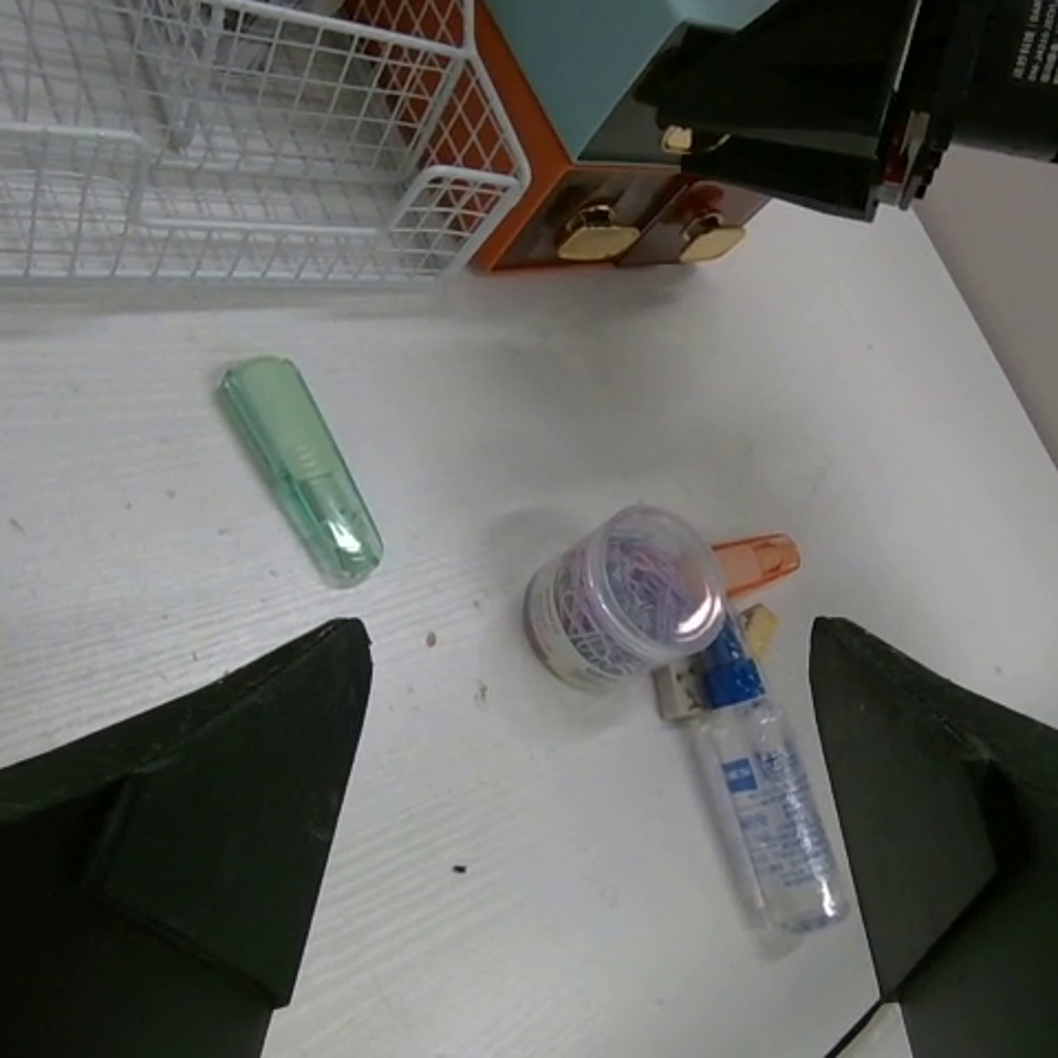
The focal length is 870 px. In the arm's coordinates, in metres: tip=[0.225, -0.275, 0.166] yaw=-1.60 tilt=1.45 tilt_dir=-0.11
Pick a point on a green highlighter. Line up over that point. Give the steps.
Green highlighter: pixel (265, 395)
Where the gripper would land: (305, 814)
Error right in the picture ≈ -0.043 m
Error up in the picture ≈ 0.132 m
Picture right, in the arm's axes = (cos(yaw), sin(yaw)) = (cos(-1.60), sin(-1.60)) = (-0.029, -1.000)
Picture up, in the arm's axes = (-sin(yaw), cos(yaw)) = (1.000, -0.029)
Move = error right × picture right + error up × picture up = -0.043 × (-0.029, -1.000) + 0.132 × (1.000, -0.029) = (0.133, 0.039) m
New position = tip + move = (0.225, -0.275) + (0.133, 0.039) = (0.358, -0.236) m
Distance to move = √(0.133² + 0.039²) = 0.139 m
Lined up before the move (within 0.02 m)? 0.139 ≥ 0.02, so no
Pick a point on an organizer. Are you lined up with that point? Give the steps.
Organizer: pixel (225, 142)
Where the gripper would land: (305, 814)
Error right in the picture ≈ -0.081 m
Error up in the picture ≈ 0.252 m
Picture right, in the arm's axes = (cos(yaw), sin(yaw)) = (cos(-1.60), sin(-1.60)) = (-0.029, -1.000)
Picture up, in the arm's axes = (-sin(yaw), cos(yaw)) = (1.000, -0.029)
Move = error right × picture right + error up × picture up = -0.081 × (-0.029, -1.000) + 0.252 × (1.000, -0.029) = (0.254, 0.074) m
New position = tip + move = (0.225, -0.275) + (0.254, 0.074) = (0.479, -0.201) m
Distance to move = √(0.254² + 0.074²) = 0.265 m
Lined up (within 0.02 m)? 0.265 ≥ 0.02, so no
